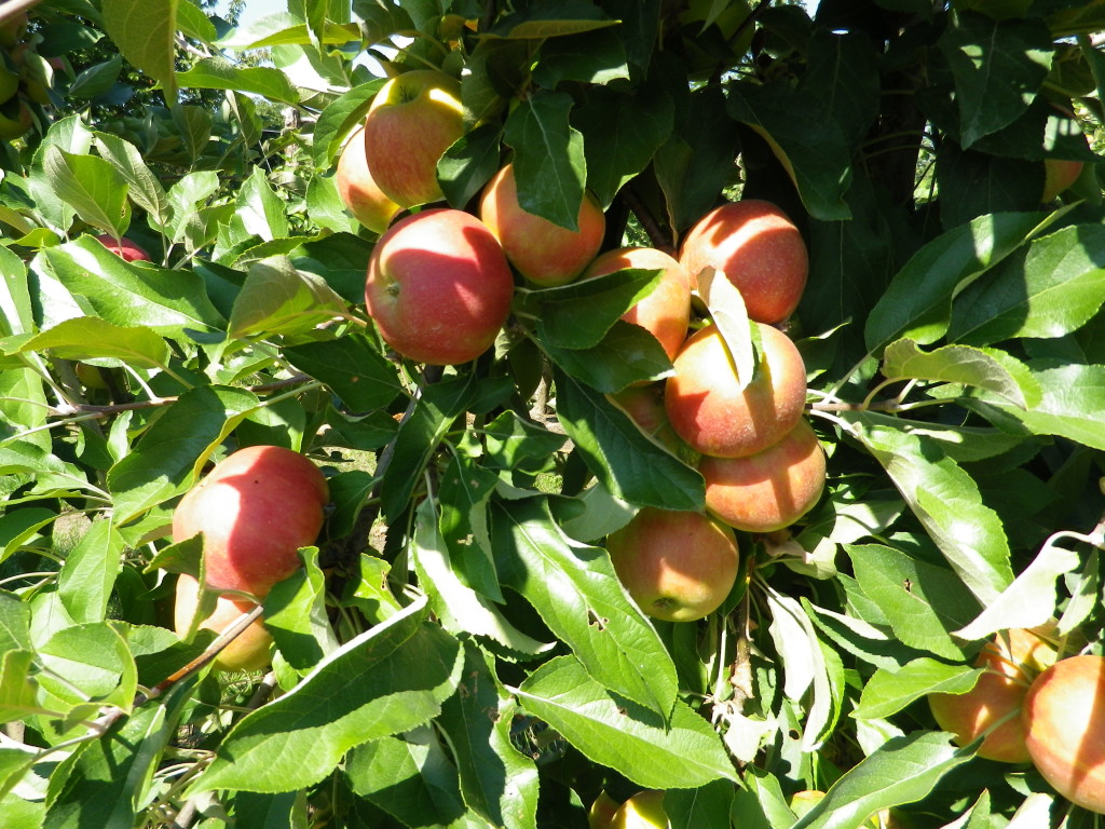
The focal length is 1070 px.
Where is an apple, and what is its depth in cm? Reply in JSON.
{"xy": [254, 516], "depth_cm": 49.1}
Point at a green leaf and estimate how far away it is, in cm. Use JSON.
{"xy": [340, 707], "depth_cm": 43.2}
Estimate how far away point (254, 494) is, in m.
0.500
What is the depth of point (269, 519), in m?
0.494
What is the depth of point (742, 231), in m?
0.516
